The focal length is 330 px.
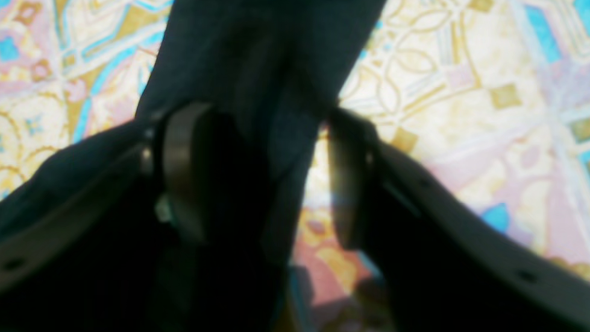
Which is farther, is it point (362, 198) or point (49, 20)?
point (49, 20)

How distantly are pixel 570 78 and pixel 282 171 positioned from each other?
0.09 metres

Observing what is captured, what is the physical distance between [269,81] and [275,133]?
18 millimetres

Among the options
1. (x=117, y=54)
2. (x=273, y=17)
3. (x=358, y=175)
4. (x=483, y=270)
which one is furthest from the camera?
(x=117, y=54)

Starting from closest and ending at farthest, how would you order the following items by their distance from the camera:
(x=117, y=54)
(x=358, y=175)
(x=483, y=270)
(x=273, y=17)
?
(x=483, y=270) → (x=358, y=175) → (x=273, y=17) → (x=117, y=54)

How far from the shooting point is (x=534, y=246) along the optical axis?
4.16 inches

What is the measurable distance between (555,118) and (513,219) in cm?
3.3

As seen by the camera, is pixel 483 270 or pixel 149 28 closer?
pixel 483 270

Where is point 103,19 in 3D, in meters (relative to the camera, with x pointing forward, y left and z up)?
(0.143, 0.089, 0.068)

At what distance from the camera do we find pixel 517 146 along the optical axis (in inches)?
4.24

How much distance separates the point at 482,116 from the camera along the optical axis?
110 mm

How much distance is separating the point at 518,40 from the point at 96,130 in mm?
165

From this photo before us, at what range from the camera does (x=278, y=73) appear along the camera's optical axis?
0.11 m

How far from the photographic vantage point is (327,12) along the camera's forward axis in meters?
0.11

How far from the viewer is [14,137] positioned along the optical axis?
0.15 m

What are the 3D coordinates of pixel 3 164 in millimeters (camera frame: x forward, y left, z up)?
(150, 144, 1)

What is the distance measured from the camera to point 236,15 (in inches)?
4.49

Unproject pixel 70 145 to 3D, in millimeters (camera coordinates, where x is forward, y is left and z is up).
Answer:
(139, 101, 9)

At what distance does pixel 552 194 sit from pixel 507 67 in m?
0.04

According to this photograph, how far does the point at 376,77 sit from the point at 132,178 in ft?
0.28

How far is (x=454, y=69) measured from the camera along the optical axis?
11.3 cm

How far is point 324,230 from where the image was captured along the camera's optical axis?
11.3 centimetres

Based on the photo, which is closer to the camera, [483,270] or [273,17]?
[483,270]
